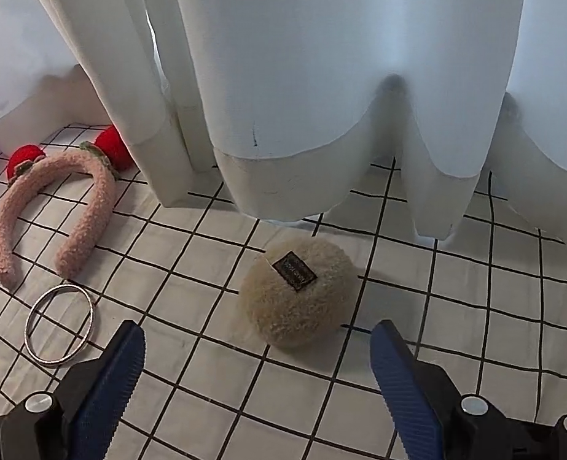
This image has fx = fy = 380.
How far back from the surface at (180, 447) is the surface at (20, 69) along the optical axis? No need to be exact.
~6 inches

Guess how far the surface at (134, 333) is from the lens. No need to be exact.
~4 inches

Please compare the surface at (532, 169) and the surface at (274, 443) and say which is nearer to the camera.
The surface at (274, 443)

Compute the depth of the surface at (398, 313) in camera coordinates. No need to be exact.
~10 inches

